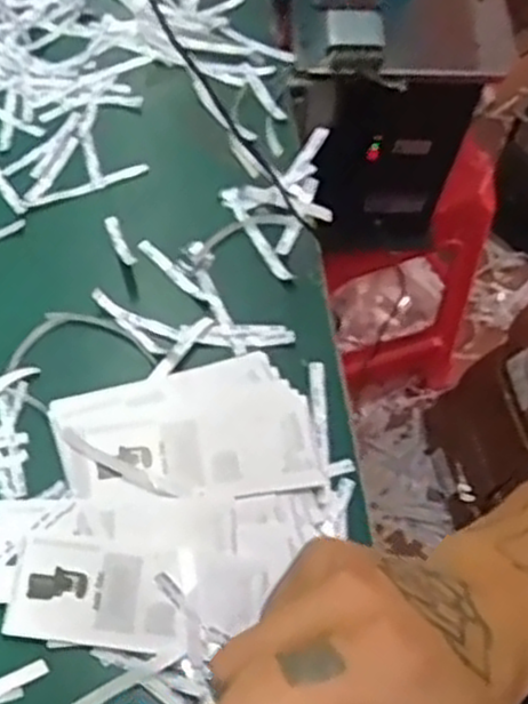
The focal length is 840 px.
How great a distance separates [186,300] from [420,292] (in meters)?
0.956

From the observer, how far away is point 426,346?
1453 millimetres

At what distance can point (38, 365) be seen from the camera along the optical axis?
683mm

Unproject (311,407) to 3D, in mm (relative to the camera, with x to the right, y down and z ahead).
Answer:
(37, 45, 684)

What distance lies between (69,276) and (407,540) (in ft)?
2.838

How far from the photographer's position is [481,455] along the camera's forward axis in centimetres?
134.5

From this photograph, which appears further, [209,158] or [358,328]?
[358,328]

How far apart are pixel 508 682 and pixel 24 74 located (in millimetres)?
753

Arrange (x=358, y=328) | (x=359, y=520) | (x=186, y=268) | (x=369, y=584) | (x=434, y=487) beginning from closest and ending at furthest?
1. (x=369, y=584)
2. (x=359, y=520)
3. (x=186, y=268)
4. (x=434, y=487)
5. (x=358, y=328)

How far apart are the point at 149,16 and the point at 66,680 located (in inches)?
26.20

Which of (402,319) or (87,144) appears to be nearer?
(87,144)

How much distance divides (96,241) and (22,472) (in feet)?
0.778

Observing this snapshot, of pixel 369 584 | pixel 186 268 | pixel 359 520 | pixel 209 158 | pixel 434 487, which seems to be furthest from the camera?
pixel 434 487

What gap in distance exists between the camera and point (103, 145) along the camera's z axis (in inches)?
32.00

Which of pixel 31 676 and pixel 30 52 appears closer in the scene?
pixel 31 676

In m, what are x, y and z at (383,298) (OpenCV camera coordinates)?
(0.214, -0.095, 1.589)

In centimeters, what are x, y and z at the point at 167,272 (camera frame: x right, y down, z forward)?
(-8.7, -7.0, 74.5)

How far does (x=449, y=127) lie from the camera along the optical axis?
93.8 cm

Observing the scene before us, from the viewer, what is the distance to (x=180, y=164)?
81.1 cm

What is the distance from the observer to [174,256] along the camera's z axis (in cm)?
75.4

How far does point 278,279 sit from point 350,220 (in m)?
0.369

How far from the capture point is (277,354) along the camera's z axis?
0.707 m

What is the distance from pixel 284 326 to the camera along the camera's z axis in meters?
0.721
